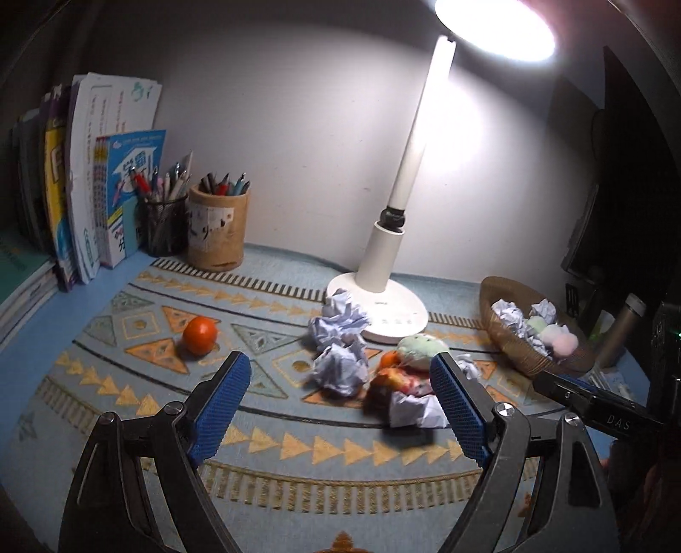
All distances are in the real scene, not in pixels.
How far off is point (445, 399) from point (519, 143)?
49.3 cm

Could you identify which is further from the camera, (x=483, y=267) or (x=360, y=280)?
(x=483, y=267)

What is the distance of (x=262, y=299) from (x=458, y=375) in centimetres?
30.0

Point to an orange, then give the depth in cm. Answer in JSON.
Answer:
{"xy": [199, 335], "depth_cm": 22.5}

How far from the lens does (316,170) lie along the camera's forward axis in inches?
15.36

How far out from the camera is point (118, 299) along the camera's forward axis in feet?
0.860

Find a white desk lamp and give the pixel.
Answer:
(377, 315)

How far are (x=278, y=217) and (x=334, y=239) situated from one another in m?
0.104

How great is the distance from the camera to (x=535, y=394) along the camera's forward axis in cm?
28.8

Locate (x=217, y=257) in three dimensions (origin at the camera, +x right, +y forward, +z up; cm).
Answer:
(-18.0, 36.3, 4.0)

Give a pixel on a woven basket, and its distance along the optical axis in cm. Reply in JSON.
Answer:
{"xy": [511, 340], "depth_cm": 29.3}

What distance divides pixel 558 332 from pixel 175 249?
2.164 feet

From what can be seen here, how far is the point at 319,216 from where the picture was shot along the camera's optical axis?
0.428 meters

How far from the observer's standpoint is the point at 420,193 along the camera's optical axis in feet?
1.331

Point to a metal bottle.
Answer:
(619, 332)

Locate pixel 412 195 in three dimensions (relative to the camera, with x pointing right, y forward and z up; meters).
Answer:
(0.126, 0.408, 0.149)

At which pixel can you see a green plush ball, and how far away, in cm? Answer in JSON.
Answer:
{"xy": [422, 347], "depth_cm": 23.1}

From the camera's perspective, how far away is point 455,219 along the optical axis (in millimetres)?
427

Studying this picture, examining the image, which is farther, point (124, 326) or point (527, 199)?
point (527, 199)

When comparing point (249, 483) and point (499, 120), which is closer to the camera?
point (249, 483)

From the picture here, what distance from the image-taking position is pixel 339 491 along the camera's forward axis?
6.25 inches

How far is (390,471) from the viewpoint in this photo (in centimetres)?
18.1
